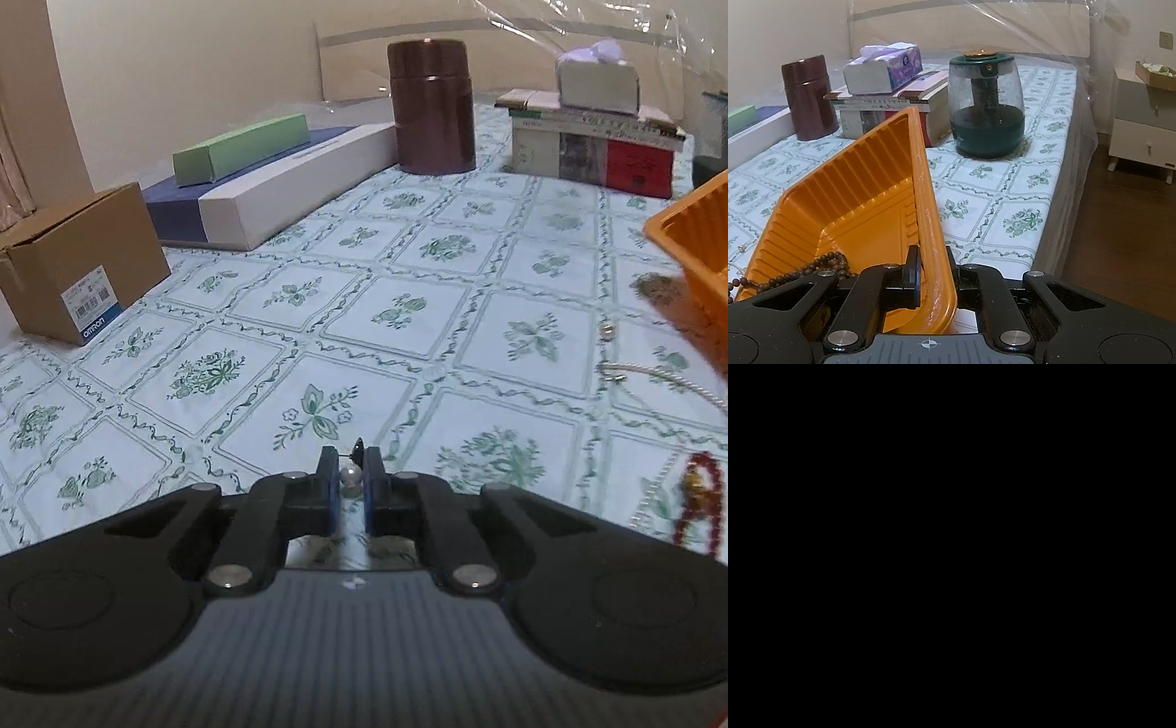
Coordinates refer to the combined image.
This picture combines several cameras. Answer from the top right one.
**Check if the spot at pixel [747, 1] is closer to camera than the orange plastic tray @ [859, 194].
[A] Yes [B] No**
[B]

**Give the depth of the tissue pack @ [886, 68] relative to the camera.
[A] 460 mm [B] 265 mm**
[A]

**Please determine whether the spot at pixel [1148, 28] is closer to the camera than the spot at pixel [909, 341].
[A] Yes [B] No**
[B]

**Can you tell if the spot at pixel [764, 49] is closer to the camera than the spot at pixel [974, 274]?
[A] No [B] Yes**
[A]

